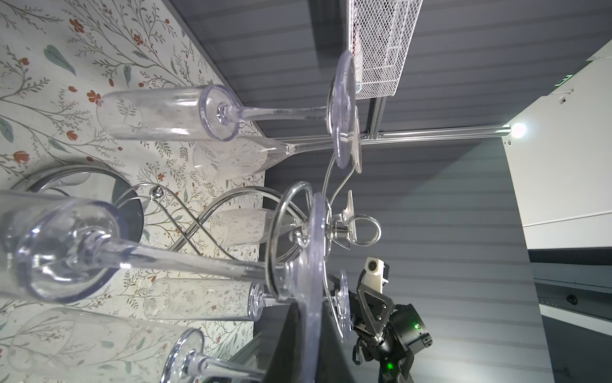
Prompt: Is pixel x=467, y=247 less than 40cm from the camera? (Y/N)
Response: N

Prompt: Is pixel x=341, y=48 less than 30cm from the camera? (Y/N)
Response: N

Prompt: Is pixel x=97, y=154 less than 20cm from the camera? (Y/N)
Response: N

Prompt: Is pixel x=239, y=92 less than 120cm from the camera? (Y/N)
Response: Y

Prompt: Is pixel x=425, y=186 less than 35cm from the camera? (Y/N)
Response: N

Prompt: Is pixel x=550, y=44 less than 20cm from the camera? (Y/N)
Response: N

